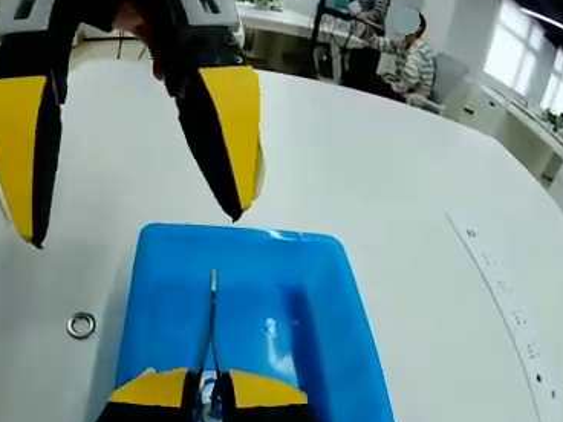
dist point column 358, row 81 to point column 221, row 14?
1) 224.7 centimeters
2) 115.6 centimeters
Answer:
1
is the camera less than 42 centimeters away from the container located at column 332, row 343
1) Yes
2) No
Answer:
1
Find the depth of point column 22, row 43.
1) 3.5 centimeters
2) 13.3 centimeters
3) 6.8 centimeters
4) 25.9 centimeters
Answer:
3
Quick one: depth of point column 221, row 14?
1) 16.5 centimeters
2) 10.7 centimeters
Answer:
2
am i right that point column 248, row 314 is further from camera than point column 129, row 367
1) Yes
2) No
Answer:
1
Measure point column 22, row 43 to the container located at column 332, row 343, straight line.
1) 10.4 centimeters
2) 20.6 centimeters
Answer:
2
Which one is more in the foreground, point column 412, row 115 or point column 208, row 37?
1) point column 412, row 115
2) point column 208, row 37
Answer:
2
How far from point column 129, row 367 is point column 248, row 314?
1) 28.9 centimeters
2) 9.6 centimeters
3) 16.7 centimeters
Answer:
2
